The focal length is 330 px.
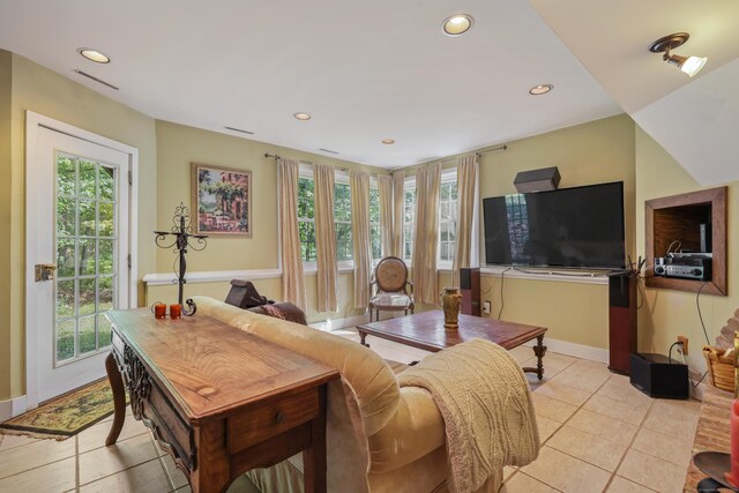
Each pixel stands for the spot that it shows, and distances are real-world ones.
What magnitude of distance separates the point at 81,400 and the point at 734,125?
14.7 feet

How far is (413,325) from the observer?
111 inches

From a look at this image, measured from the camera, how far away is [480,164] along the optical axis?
4297 millimetres

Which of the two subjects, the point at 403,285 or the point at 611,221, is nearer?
the point at 611,221

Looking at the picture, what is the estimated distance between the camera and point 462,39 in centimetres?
200

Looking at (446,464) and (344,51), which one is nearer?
(446,464)

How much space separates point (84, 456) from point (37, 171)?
1.96 metres

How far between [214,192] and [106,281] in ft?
4.36

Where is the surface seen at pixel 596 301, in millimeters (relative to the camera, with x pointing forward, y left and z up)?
(3305, -2249, -549)

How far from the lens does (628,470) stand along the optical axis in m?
1.71

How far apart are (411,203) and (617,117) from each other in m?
2.73

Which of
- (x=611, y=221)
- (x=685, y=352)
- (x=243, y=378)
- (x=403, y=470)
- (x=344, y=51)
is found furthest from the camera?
(x=611, y=221)

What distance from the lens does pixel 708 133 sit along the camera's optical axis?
6.20ft

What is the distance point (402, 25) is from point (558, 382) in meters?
2.92

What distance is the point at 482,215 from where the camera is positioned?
4.30 meters

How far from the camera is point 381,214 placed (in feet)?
17.3

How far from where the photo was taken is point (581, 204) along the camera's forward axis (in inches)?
132

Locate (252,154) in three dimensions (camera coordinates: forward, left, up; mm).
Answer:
(4000, 1406, 1108)

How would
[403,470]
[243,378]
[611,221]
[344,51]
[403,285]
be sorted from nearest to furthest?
[243,378] < [403,470] < [344,51] < [611,221] < [403,285]

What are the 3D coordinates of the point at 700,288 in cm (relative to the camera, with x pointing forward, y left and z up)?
(247, -245, -31)

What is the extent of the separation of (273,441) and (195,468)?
7.5 inches

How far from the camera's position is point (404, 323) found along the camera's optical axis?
287 cm

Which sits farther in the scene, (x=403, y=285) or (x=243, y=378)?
(x=403, y=285)
